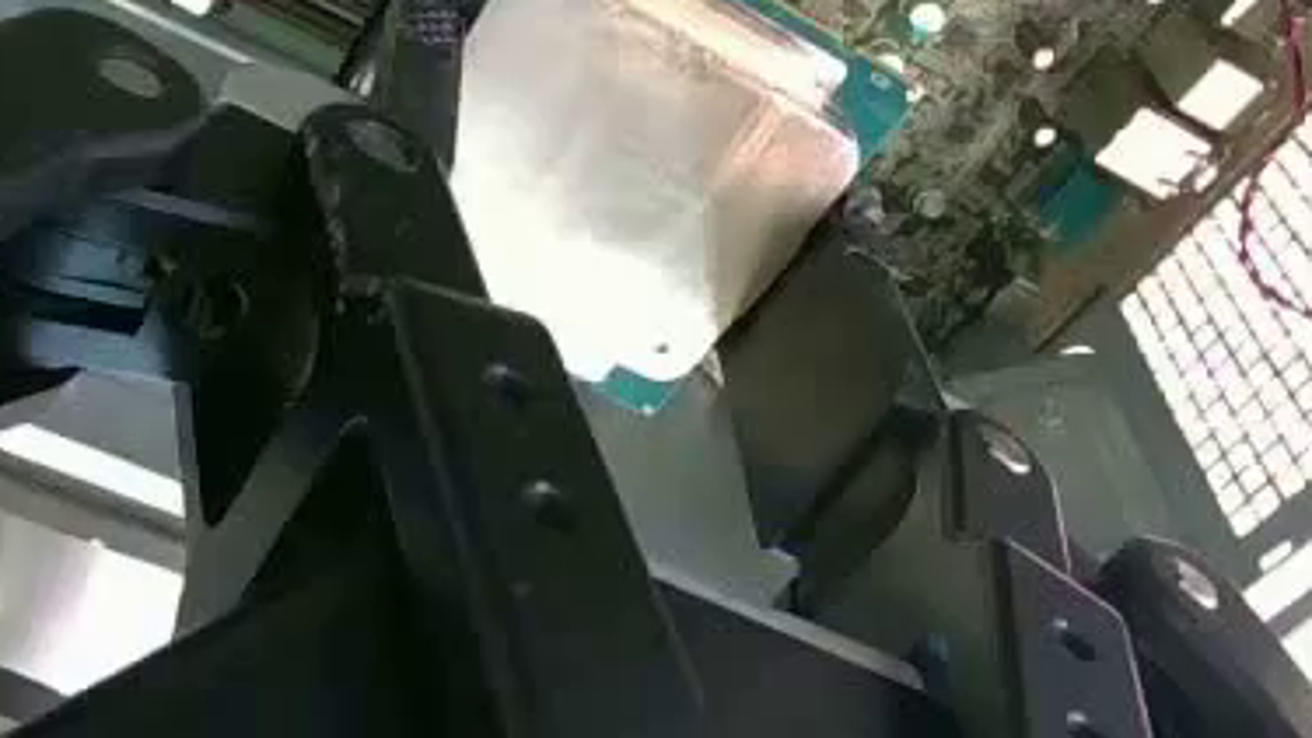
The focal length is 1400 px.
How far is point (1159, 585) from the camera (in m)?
0.110
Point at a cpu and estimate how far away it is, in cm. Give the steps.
Position in the image: (676, 120)
Endpoints: (462, 43), (786, 263)
Apparent span = sqrt((786 - 462)^2 + (263 - 43)^2) = 392 px
True span ≈ 4.1 cm
Distance from the camera = focal length * true span / apparent span = 1400 * 4.1 / 392 = 14.6 cm
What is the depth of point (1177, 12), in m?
0.321
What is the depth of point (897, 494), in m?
0.118
